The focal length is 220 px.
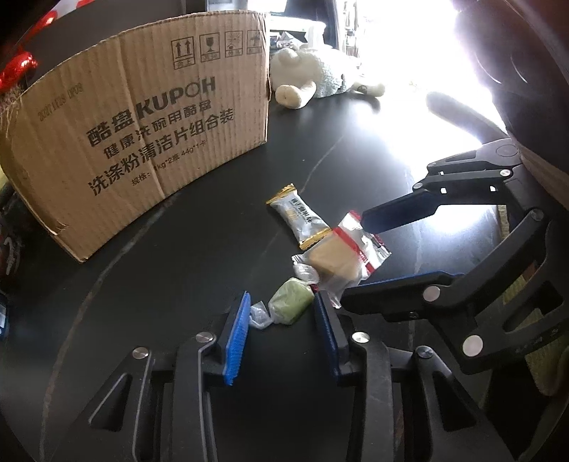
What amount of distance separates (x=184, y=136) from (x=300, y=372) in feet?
0.61

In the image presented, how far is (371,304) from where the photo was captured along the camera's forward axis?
9.4cm

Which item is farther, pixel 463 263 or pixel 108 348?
pixel 463 263

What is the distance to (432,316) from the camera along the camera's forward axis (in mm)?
65

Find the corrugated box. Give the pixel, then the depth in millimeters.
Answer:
[142, 142], 123 millimeters

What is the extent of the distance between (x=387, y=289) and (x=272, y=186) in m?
0.14

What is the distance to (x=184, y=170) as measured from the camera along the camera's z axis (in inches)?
6.75

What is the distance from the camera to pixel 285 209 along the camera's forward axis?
0.16 metres

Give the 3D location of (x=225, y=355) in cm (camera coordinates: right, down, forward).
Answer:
(-2.0, 4.1, 7.0)

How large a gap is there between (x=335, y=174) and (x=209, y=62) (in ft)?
0.51

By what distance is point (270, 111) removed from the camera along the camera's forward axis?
11.79 inches

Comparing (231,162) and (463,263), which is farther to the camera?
(231,162)

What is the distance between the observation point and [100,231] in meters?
0.13

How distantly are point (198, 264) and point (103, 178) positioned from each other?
9.8cm

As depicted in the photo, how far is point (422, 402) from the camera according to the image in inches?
1.60

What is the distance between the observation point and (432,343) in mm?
111

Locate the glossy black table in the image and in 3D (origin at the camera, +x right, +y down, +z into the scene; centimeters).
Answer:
(171, 284), at (-7.5, 2.9, 13.2)

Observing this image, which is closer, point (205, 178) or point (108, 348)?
point (108, 348)

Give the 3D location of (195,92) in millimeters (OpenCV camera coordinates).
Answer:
(-65, -112, 127)

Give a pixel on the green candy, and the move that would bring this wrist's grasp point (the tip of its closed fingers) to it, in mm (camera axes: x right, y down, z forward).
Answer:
(291, 306), offset (5, 2, -10)
